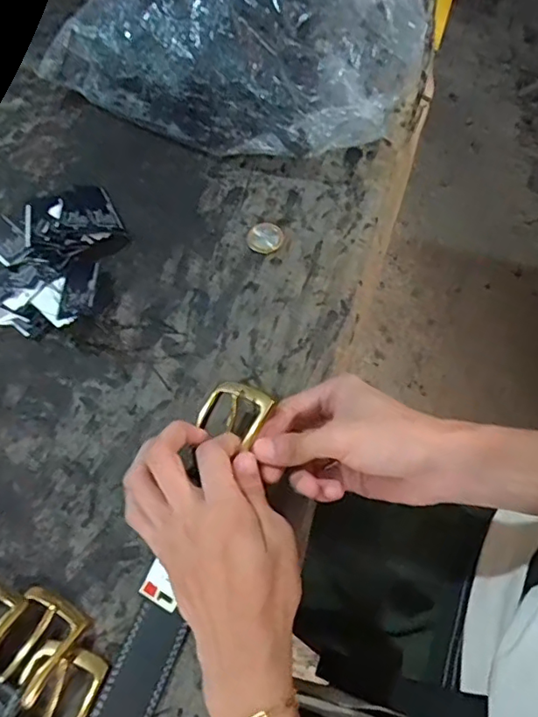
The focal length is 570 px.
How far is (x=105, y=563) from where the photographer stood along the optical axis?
1.216ft

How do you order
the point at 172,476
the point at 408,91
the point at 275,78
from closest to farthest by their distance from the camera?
1. the point at 172,476
2. the point at 275,78
3. the point at 408,91

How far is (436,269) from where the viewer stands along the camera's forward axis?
1352 millimetres

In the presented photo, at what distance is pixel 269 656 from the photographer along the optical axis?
304 millimetres

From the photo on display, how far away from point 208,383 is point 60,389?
109 mm

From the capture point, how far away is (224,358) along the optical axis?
42.8 cm

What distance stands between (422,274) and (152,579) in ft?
3.70

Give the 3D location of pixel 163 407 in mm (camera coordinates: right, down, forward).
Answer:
(-77, 36, 414)

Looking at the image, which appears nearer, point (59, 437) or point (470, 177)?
point (59, 437)

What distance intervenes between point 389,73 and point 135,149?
0.24 m

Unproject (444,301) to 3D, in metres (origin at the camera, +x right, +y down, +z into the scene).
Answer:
(0.412, -0.133, 1.319)

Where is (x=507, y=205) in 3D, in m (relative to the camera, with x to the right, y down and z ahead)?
(0.612, -0.390, 1.441)

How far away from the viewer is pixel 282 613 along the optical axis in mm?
314

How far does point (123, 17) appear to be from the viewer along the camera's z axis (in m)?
0.47

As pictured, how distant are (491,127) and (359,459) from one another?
57.09 inches

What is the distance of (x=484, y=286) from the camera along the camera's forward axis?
1336mm

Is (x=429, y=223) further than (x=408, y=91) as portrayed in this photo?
Yes

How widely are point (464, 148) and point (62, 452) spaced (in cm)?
140.0

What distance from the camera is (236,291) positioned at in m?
0.45

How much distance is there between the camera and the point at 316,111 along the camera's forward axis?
1.489ft

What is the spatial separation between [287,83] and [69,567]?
15.10 inches

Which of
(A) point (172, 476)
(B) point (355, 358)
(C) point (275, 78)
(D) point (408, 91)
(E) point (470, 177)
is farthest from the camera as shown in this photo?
(E) point (470, 177)

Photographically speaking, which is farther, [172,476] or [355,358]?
[355,358]
